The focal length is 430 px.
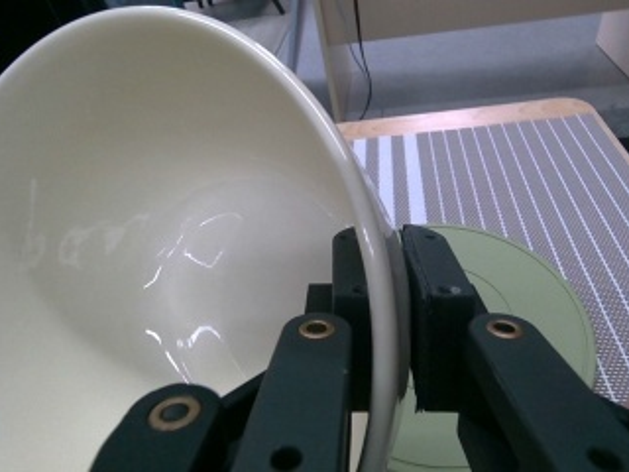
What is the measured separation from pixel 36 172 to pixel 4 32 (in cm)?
131.7

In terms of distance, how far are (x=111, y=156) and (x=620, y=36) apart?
2129mm

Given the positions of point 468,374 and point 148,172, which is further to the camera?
point 148,172

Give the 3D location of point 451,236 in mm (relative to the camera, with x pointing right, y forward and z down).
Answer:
(91, 276, 1)

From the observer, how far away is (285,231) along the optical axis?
0.158 meters

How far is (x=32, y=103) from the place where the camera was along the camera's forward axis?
140 millimetres

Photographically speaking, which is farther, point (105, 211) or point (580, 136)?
point (580, 136)

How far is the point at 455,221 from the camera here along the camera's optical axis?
29.0 centimetres

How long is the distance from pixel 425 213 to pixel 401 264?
22.6 centimetres

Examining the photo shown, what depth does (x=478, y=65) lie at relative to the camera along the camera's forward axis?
1.892m

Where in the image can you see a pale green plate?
(525, 295)

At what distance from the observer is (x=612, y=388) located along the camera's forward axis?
189mm

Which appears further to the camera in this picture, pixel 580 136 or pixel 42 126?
pixel 580 136

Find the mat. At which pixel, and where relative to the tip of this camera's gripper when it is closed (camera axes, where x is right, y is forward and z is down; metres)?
[624, 197], offset (0.192, 0.161, -0.033)

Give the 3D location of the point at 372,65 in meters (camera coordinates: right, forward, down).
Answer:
(0.293, 2.103, -0.846)

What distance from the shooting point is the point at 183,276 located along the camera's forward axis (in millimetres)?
176

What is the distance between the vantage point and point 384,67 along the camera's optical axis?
6.796 feet

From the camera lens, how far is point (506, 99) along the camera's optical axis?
164.5 cm

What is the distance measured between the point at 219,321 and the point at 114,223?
0.058 m

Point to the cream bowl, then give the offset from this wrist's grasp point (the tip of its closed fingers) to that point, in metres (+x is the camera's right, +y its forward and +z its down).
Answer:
(132, 244), offset (-0.091, 0.068, -0.003)
